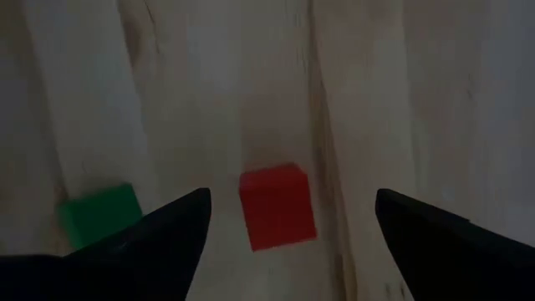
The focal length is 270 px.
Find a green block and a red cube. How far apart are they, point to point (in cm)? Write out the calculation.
Green block: pixel (99, 214), depth ≈ 13.3 cm
Red cube: pixel (276, 206), depth ≈ 11.5 cm
Difference across the image ≈ 8.8 cm
Depth difference = 13.3 − 11.5 = 1.8 cm
Total distance = √(difference across the image² + depth difference²) = √(8.8² + 1.8²) = 9.0 cm
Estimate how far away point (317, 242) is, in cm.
15.2
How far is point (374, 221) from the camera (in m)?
0.152
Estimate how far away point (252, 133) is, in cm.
14.1
